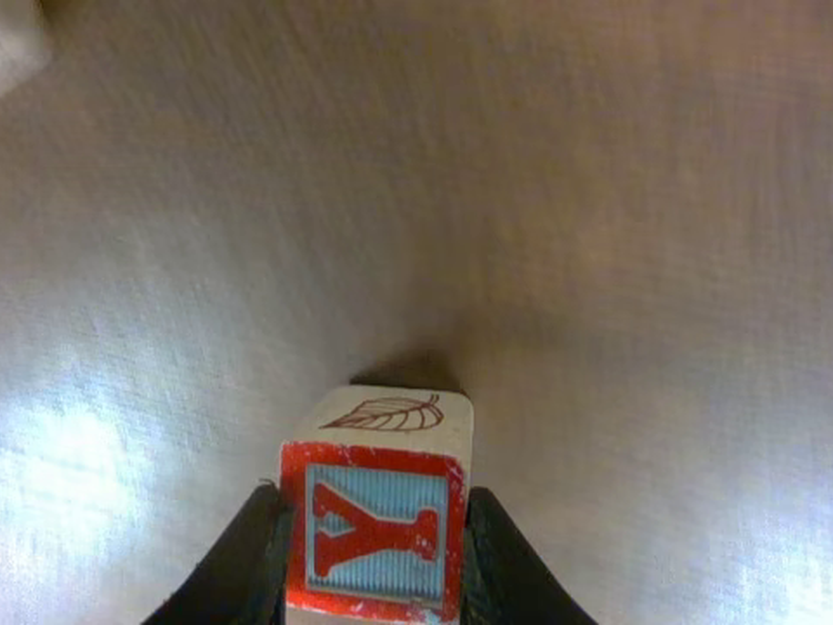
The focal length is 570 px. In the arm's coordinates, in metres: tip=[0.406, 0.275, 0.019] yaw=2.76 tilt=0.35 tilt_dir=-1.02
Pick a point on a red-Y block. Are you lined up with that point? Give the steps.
Red-Y block: pixel (379, 495)
Spot straight below the gripper: (370, 517)
Gap right in the picture ≈ 0.005 m
Gap up in the picture ≈ 0.012 m
Picture right, in the arm's axes = (cos(yaw), sin(yaw)) = (cos(2.76), sin(2.76)) = (-0.928, 0.372)
Picture up, in the arm's axes = (-sin(yaw), cos(yaw)) = (-0.372, -0.928)
Move = gap right * picture right + gap up * picture up = 0.005 * (-0.928, 0.372) + 0.012 * (-0.372, -0.928) = (-0.009, -0.009) m
New position = tip + move = (0.406, 0.275) + (-0.009, -0.009) = (0.397, 0.266) m
Distance to move = sqrt((-0.009)^2 + (-0.009)^2) = 0.013 m
Lined up (within 0.02 m)? 0.013 < 0.02, so yes
